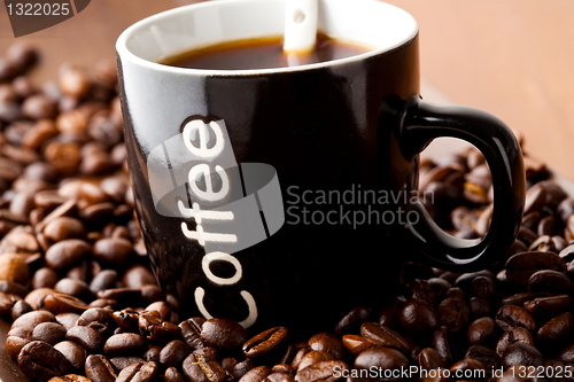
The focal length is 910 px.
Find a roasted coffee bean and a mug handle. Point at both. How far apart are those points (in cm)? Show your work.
Roasted coffee bean: at (532, 265), depth ≈ 20.5 cm
Mug handle: at (502, 173), depth ≈ 18.3 cm
Gap across the image ≈ 2.3 cm
Depth gap = 20.5 - 18.3 = 2.2 cm
Distance = sqrt(gap across the image^2 + depth gap^2) = sqrt(2.3^2 + 2.2^2) = 3.2 cm
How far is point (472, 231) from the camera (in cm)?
23.3
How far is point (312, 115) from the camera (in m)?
0.177
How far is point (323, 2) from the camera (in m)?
0.215
